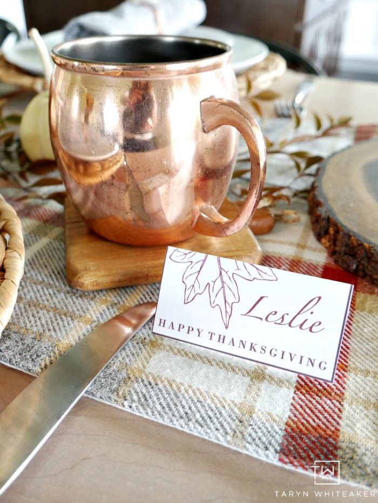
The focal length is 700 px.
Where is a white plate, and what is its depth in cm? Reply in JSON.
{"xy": [239, 47], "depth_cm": 65.7}
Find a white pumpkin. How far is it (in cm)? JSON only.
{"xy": [36, 129], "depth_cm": 49.5}
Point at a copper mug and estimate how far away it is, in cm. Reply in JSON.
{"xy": [150, 136], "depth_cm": 35.2}
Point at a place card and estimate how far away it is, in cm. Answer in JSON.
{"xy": [253, 311], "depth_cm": 34.1}
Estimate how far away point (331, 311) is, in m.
0.33
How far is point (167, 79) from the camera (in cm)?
34.6
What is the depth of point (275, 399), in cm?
33.3
